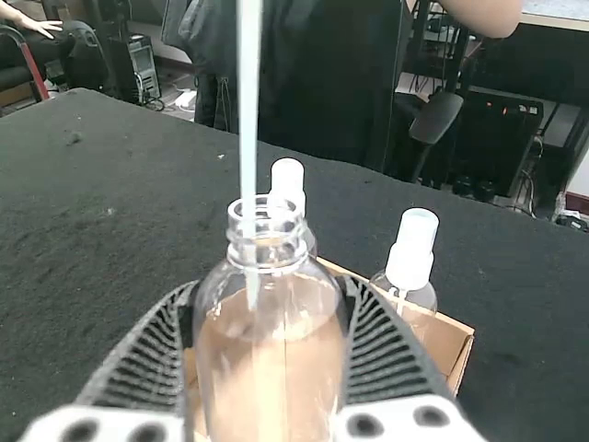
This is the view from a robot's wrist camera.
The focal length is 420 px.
- Let me know the depth of the spot at 351,64. Use millimetres. Roughly is fine.
- approximately 666 millimeters
- Can you estimate how far the box located at 453,339 is from the spot at 94,225, in millimetres? Roughly is fine.
- approximately 313 millimeters
- Tell me which of the spot at 292,32 and the box located at 453,339 sits nearer to the lens.
- the box located at 453,339
- Please compute the straight-line distance between the spot at 76,133 and the spot at 21,425. Use millimetres. Roughly is fine.
- approximately 354 millimeters
- Distance from camera: which is greater, the spot at 21,425 or the spot at 76,133?
- the spot at 76,133
- Which object has the greater depth, the spot at 94,225 or the spot at 274,305?
- the spot at 94,225
- Would you say the spot at 287,188 lies more than 100 millimeters from where the camera is? Return a boolean.
- true
